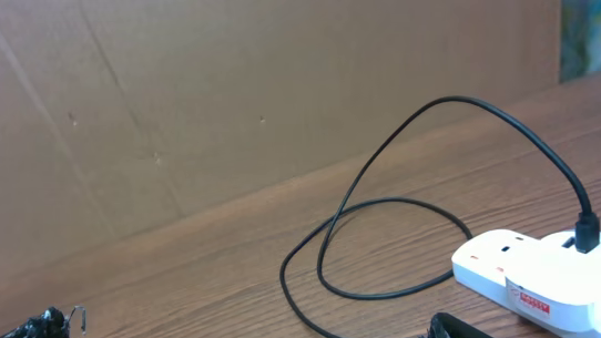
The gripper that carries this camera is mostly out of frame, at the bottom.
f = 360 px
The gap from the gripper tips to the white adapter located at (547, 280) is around 0.228 m.
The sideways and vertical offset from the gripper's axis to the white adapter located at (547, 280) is 0.185 m to the right and 0.070 m down.
